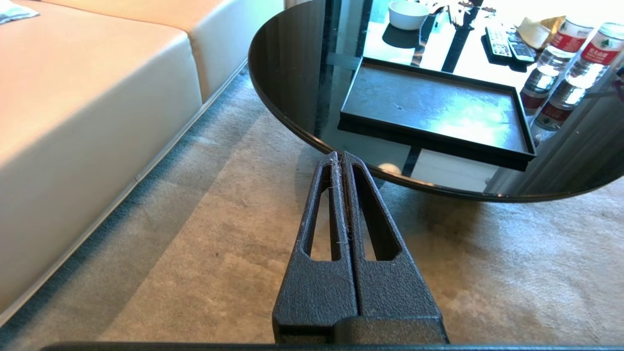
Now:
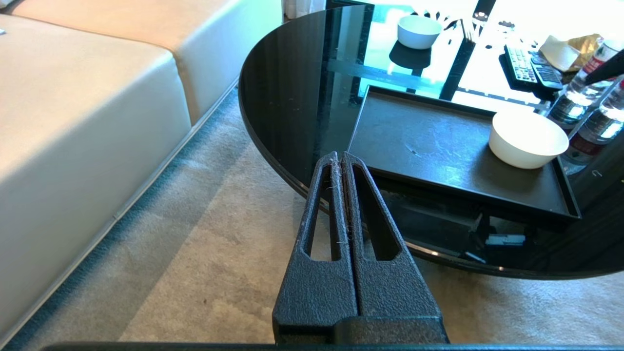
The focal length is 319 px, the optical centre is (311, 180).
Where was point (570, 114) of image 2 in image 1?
[540, 84]
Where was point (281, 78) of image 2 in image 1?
[285, 51]
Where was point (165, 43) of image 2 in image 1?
[181, 25]
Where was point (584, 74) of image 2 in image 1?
[551, 47]
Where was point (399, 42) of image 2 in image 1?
[390, 24]
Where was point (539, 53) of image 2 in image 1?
[516, 33]
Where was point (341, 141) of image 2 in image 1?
[338, 99]
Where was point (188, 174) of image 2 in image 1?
[198, 149]
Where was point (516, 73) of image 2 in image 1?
[494, 49]
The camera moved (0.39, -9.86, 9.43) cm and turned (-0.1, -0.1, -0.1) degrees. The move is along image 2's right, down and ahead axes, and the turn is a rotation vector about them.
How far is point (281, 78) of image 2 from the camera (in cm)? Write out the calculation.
Match in image 1: (285, 51)
Lens distortion: small
With the camera's turn undone = (285, 51) rotated by (0.1, 0.1, 0.1) degrees = (286, 50)
Shift in y = 50 - 78 = -28 px
Pixels from centre = 50 - 180 = -130 px
Depth = (focal length * move down - pixels from centre * move ahead) / shift = (319 * (-9.86) - (-130) * 9.43) / (-28) = (-3145.34 - (-1225.9)) / (-28) = -1919.44 / (-28) = 68.6 cm
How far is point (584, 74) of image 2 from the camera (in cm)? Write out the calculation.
Match in image 1: (551, 47)
Lens distortion: small
With the camera's turn undone = (551, 47) rotated by (0.1, 0.1, 0.1) degrees = (552, 47)
Shift in x = 552 - 584 = -32 px
Pixels from centre = 552 - 311 = 241 px
Depth = (focal length * move right - pixels from centre * move ahead) / shift = (319 * 0.39 - 241 * 9.43) / (-32) = (124.41 - 2272.63) / (-32) = -2148.22 / (-32) = 67.1 cm
